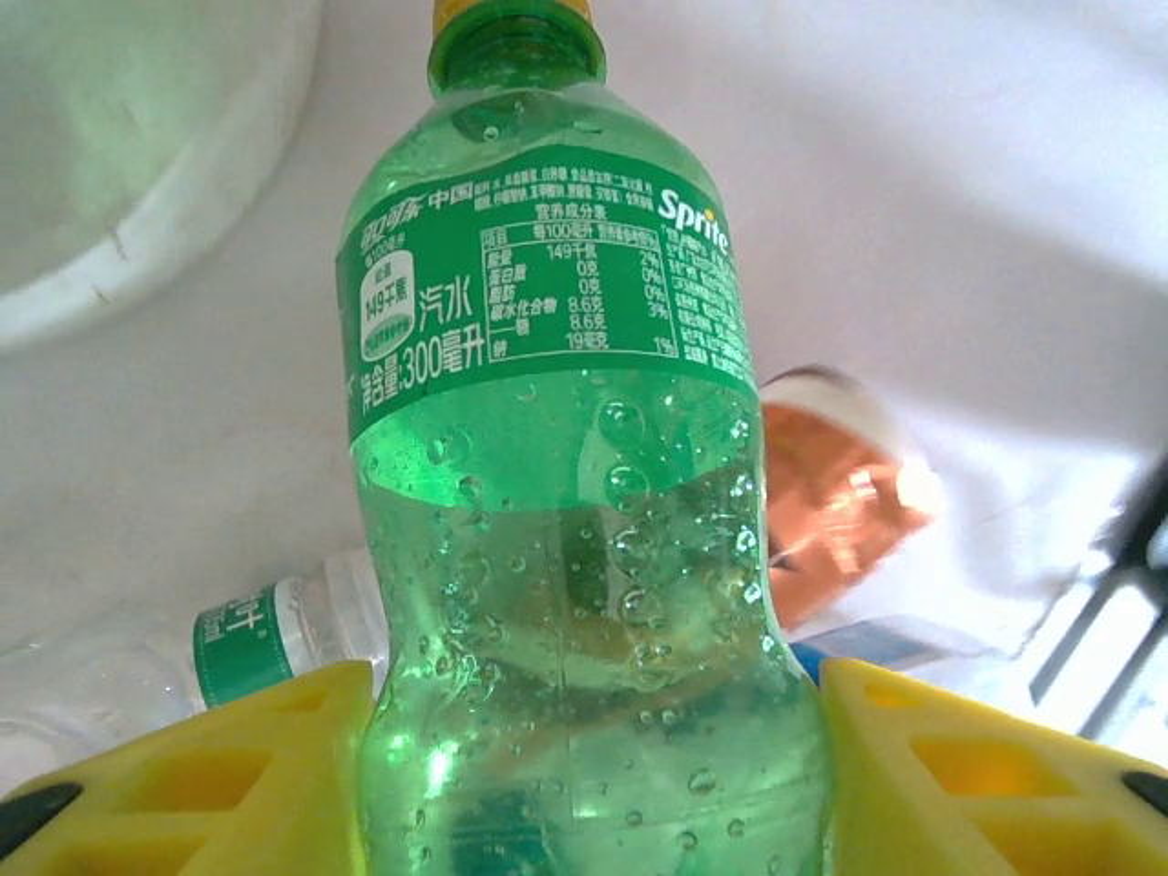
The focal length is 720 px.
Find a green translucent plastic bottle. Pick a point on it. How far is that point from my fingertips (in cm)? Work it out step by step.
Where the fingertips would meet: pixel (596, 704), depth ≈ 9.4 cm
Green translucent plastic bottle: pixel (597, 710), depth ≈ 7.0 cm
Ahead = object depth − fingertip depth = 7.0 − 9.4 = -2.4 cm
Right of the fingertips ≈ 0.0 cm
Down from the fingertips ≈ -0.8 cm
Distance = √(ahead² + right² + down²) = √((-2.4)² + 0.0² + (-0.8)²) = 2.5 cm
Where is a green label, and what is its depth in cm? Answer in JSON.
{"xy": [561, 256], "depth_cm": 8.2}
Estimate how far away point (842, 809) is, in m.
0.08
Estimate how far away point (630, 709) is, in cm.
7.1
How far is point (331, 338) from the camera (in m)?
0.21
